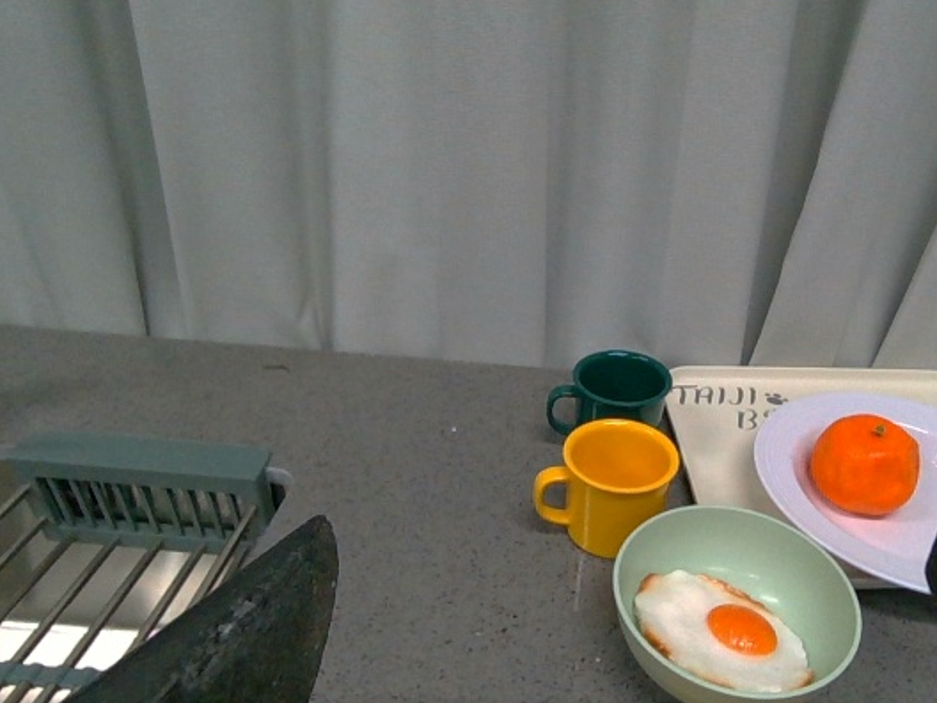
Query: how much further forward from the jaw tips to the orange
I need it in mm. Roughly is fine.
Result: 329 millimetres
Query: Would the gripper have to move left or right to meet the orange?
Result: right
